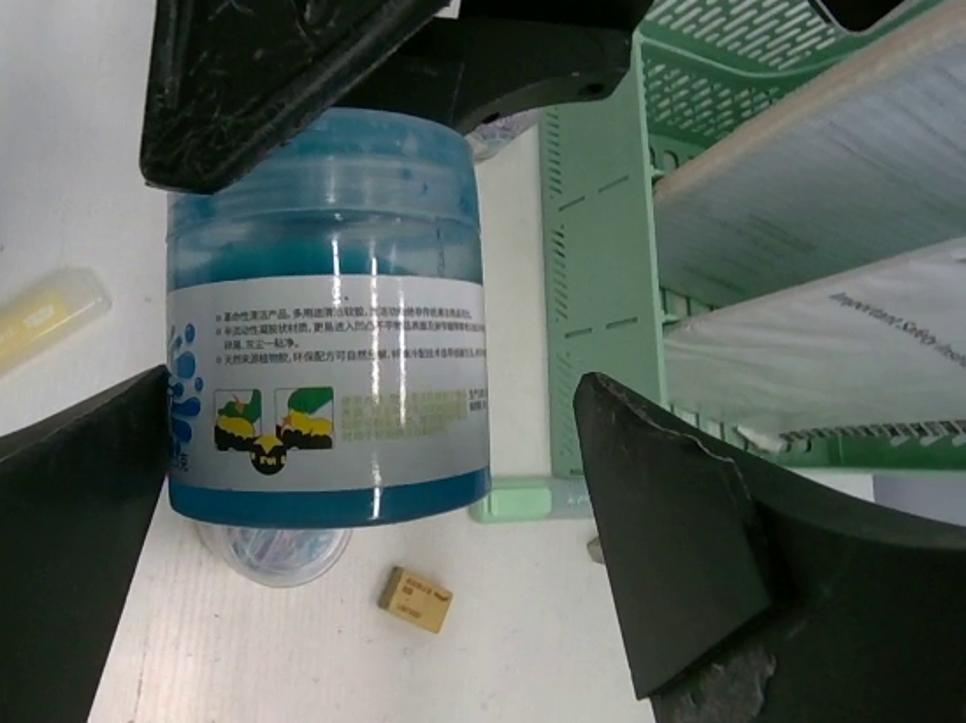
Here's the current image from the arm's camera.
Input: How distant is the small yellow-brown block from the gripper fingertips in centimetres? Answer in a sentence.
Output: Right now, the small yellow-brown block is 23.3 cm from the gripper tips.
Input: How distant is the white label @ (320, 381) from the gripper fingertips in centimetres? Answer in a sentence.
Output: Right now, the white label @ (320, 381) is 3.6 cm from the gripper tips.
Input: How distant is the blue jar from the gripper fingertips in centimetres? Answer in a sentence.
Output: Right now, the blue jar is 3.8 cm from the gripper tips.
